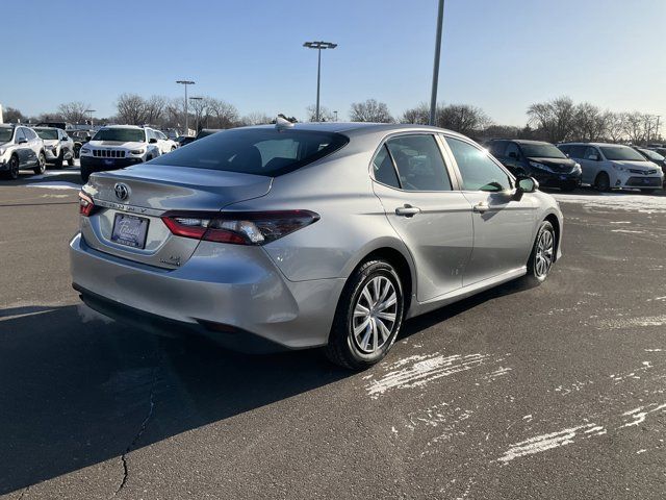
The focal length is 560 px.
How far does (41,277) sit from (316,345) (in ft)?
12.1

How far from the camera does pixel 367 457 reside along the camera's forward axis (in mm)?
2738

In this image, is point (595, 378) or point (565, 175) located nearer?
point (595, 378)

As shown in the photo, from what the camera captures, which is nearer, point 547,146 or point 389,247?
point 389,247

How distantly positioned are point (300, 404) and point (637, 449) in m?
1.82

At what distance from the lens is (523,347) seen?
4273mm

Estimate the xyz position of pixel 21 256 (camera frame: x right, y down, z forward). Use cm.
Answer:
(-366, 8, 654)

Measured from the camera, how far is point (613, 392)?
11.6 feet

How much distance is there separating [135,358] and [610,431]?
9.73ft

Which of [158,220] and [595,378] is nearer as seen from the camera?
[158,220]

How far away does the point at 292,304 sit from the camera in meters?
3.10

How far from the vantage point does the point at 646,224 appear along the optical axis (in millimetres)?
11898

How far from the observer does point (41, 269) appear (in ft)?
19.6

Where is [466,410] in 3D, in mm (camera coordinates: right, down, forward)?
(780, 938, 3246)

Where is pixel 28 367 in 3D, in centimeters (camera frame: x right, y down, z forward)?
(-196, 75, 358)

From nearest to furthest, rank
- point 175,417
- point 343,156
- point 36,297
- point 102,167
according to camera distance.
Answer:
point 175,417
point 343,156
point 36,297
point 102,167

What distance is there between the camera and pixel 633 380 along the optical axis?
12.2ft

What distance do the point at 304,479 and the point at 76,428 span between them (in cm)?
126

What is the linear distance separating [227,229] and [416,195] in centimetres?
158

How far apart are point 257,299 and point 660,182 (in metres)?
21.8

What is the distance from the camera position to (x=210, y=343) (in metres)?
3.03

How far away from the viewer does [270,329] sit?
306 centimetres

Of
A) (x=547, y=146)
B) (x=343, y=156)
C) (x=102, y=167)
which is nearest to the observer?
(x=343, y=156)
